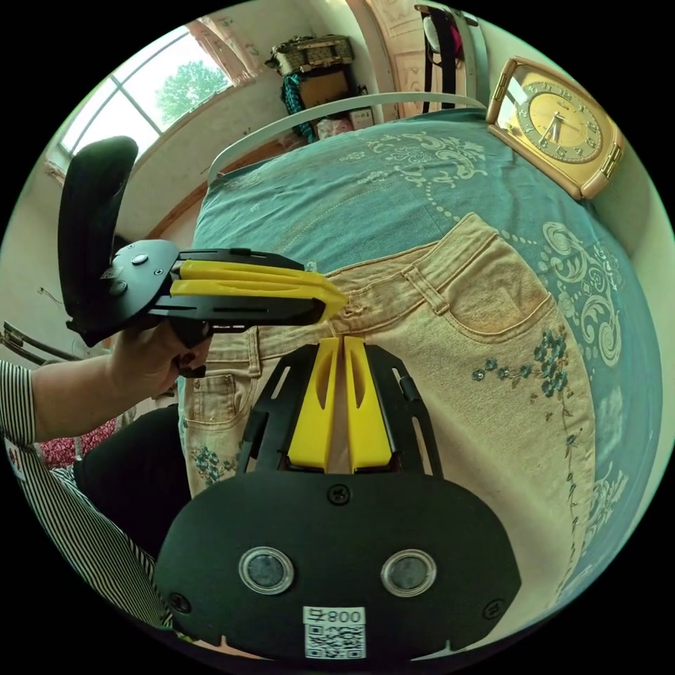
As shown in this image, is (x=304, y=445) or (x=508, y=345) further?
(x=508, y=345)

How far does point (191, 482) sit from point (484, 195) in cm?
58.0

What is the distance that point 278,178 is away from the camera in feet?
1.032

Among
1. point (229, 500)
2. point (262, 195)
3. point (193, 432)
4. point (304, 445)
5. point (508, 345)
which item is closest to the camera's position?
point (229, 500)

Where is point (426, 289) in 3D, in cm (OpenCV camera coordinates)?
(8.4, -5.4, 17.6)

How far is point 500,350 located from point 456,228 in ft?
0.441

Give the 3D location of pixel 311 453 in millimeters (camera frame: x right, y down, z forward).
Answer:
(-10, 37, 61)

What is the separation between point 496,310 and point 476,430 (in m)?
0.109

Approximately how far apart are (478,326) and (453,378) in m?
0.053

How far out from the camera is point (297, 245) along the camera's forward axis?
0.804ft

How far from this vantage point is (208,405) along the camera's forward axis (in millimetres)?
199

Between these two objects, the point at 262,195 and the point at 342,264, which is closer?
the point at 342,264

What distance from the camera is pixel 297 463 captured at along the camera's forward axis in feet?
0.193

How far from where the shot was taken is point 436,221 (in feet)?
0.678

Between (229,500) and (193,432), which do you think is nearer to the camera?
(229,500)

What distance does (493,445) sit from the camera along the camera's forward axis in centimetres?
12.6

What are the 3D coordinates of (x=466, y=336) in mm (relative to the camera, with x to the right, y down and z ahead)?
(114, -8, 155)

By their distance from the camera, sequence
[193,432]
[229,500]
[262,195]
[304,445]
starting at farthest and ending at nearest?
[262,195] → [193,432] → [304,445] → [229,500]

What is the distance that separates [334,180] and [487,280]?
0.964ft

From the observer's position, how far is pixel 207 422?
0.635 feet

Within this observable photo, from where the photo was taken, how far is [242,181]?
0.349 metres

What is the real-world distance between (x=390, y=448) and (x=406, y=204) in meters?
0.291

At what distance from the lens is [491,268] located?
15.0 centimetres
